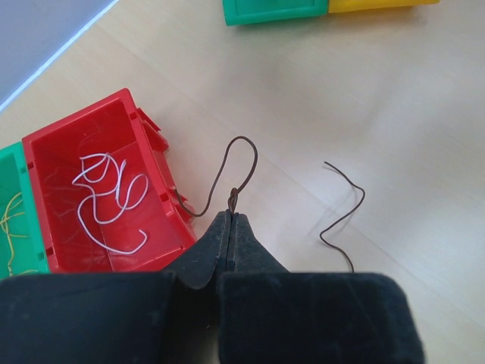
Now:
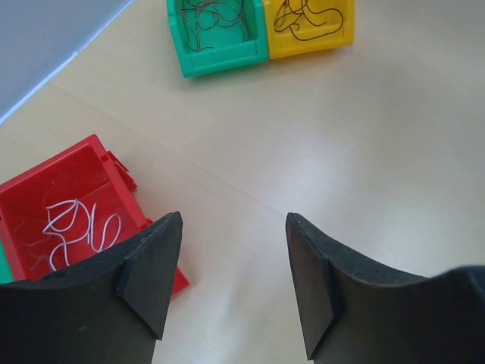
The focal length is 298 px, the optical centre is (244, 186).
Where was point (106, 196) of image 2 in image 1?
[135, 154]
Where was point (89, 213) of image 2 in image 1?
[119, 169]
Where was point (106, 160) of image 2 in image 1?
[135, 118]
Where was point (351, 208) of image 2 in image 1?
[396, 201]
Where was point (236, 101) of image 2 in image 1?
[284, 63]
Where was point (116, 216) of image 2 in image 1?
[143, 176]
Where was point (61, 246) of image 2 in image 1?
[90, 198]
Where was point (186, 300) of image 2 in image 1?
hidden
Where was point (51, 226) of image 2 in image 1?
[83, 176]
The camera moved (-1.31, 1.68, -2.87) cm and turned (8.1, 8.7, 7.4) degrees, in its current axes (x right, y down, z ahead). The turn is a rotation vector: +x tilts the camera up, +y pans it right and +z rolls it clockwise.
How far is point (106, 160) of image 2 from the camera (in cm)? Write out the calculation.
Match in image 1: (135, 118)
Lens distortion: small
Without the rotation = (135, 118) rotated by (-8.1, -8.7, -7.4) degrees = (77, 176)
Shift in x = 77 − 106 = -29 px
Pixels from centre = 77 − 244 = -167 px
Depth = (focal length × move right − pixels from centre × move ahead) / shift = (298 × (-1.31) − (-167) × (-2.87)) / (-29) = (-390.38 − 479.29) / (-29) = -869.67 / (-29) = 30.0 cm
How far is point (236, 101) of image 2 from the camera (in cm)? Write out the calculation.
Match in image 1: (284, 63)
Lens distortion: small
Without the rotation = (284, 63) rotated by (-8.1, -8.7, -7.4) degrees = (225, 109)
Shift in x = 225 − 236 = -11 px
Pixels from centre = 225 − 244 = -19 px
Depth = (focal length × move right − pixels from centre × move ahead) / shift = (298 × (-1.31) − (-19) × (-2.87)) / (-11) = (-390.38 − 54.53) / (-11) = -444.91 / (-11) = 40.4 cm
